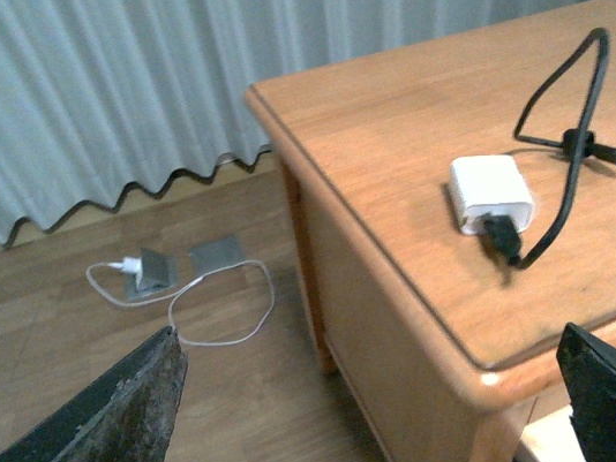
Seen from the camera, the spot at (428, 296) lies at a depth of 22.9 cm.
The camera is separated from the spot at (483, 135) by 35.8 cm.
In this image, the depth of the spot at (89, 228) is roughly 133.2 cm.
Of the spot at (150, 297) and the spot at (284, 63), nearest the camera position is the spot at (150, 297).
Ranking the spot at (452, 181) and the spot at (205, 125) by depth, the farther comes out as the spot at (205, 125).
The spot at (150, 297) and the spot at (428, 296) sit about 93.4 cm from each other.
